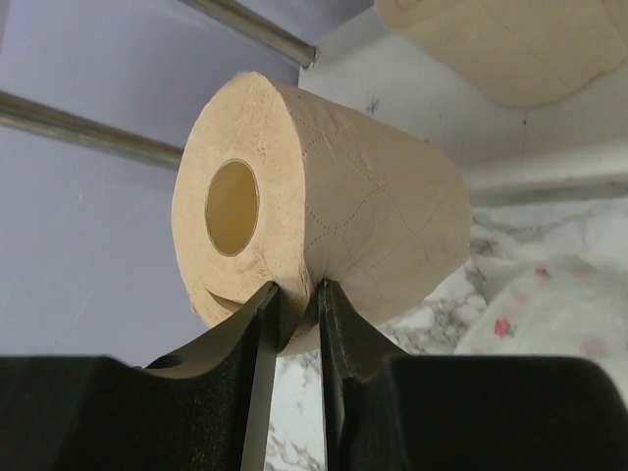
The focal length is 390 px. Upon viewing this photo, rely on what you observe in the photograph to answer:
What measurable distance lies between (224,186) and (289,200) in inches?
1.96

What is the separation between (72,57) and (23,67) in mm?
47

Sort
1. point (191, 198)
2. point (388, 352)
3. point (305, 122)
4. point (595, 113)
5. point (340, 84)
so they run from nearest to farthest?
point (388, 352)
point (305, 122)
point (191, 198)
point (595, 113)
point (340, 84)

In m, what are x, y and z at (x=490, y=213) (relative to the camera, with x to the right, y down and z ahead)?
(0.145, -0.023, 0.321)

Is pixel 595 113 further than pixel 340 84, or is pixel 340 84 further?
pixel 340 84

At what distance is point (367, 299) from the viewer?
15.8cm

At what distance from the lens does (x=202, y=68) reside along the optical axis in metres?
0.50

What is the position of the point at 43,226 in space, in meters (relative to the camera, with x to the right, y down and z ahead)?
(-0.290, -0.015, 0.403)

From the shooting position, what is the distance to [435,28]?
0.618ft

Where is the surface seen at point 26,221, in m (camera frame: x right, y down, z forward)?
(-0.302, -0.020, 0.393)

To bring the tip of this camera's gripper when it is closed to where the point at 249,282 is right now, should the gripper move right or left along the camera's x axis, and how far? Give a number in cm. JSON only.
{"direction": "left", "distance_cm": 1.9}

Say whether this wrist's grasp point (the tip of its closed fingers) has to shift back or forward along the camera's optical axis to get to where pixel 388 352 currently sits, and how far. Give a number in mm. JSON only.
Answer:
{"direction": "back", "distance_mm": 73}

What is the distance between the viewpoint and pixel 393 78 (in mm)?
342

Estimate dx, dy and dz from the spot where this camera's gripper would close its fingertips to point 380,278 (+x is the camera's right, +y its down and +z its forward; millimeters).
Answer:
(33, -3, 8)

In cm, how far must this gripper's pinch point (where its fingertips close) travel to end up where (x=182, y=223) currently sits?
7.5

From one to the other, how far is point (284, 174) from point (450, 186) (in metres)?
0.10

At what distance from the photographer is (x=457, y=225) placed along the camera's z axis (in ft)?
0.63

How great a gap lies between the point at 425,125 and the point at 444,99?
0.077 feet

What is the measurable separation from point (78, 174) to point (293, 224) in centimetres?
39.4

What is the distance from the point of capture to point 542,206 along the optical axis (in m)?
0.29

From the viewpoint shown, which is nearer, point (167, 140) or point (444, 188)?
point (444, 188)

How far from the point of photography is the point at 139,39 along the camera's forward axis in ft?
1.49

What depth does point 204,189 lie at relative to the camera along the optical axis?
171 millimetres

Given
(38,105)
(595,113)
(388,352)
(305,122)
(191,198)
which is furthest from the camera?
(38,105)

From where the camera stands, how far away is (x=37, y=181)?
1.306 feet

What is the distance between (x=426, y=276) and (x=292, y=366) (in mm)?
125

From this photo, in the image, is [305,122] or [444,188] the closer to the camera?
[305,122]
